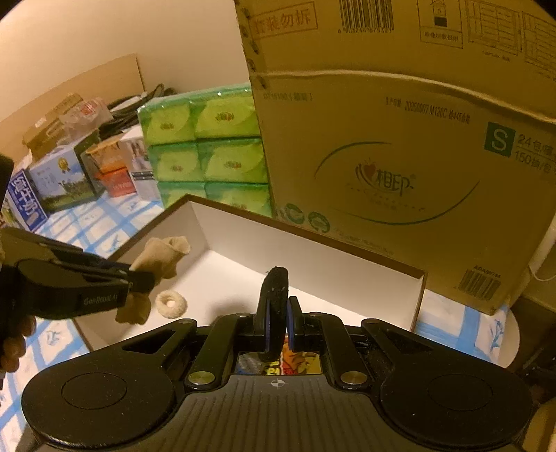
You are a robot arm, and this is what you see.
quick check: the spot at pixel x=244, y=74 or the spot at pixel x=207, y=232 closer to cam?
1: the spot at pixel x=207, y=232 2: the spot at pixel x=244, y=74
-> 1
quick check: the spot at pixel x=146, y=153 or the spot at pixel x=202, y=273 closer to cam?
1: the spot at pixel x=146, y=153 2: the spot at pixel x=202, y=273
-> 2
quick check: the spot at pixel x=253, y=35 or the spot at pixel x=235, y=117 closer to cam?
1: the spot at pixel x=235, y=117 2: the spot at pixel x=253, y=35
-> 2
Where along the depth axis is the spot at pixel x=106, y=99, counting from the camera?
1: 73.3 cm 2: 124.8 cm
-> 2
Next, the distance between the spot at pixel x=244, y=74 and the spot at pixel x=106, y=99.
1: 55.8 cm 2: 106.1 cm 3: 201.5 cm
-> 2
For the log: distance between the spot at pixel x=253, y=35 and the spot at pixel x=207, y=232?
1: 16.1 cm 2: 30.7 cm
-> 2
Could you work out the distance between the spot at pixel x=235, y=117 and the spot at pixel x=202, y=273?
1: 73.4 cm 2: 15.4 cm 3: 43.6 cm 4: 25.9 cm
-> 4
